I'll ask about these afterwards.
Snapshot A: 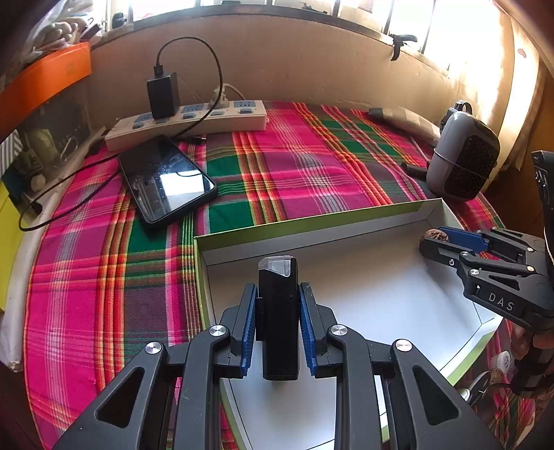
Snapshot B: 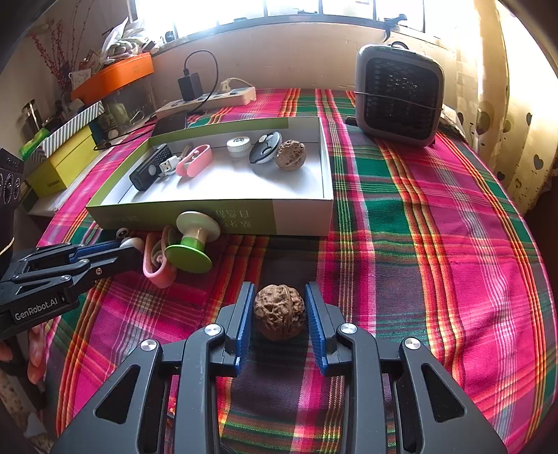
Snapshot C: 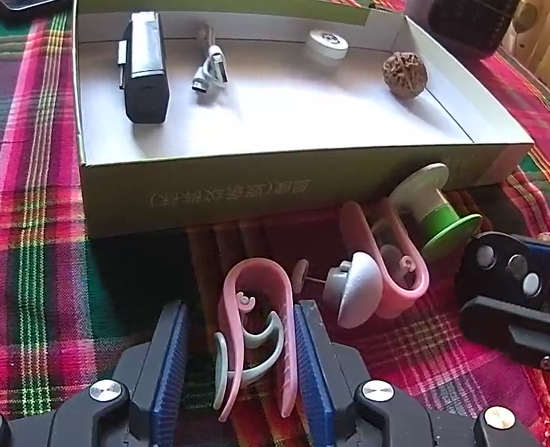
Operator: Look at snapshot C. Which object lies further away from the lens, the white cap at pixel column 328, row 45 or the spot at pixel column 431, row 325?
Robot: The white cap at pixel column 328, row 45.
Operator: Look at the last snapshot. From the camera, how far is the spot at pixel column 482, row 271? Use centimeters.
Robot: ~16.0 cm.
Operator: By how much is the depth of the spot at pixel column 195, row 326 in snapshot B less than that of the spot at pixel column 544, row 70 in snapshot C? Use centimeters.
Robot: 68.3 cm.
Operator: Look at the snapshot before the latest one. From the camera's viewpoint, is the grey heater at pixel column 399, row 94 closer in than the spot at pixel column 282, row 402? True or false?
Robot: False.
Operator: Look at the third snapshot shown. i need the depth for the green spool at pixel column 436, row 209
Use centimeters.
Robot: ~16.3 cm.
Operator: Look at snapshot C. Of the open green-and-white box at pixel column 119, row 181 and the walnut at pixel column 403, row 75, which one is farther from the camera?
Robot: The walnut.
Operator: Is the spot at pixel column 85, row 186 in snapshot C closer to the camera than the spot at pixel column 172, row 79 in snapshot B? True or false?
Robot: True.
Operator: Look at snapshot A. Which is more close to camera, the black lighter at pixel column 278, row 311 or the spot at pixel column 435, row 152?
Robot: The black lighter at pixel column 278, row 311.
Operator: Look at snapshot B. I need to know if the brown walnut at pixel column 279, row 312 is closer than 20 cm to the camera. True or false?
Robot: True.
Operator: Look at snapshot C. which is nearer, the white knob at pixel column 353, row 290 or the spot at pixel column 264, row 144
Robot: The white knob at pixel column 353, row 290.
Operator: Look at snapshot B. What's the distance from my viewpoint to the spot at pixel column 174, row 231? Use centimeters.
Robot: ~15.9 cm.
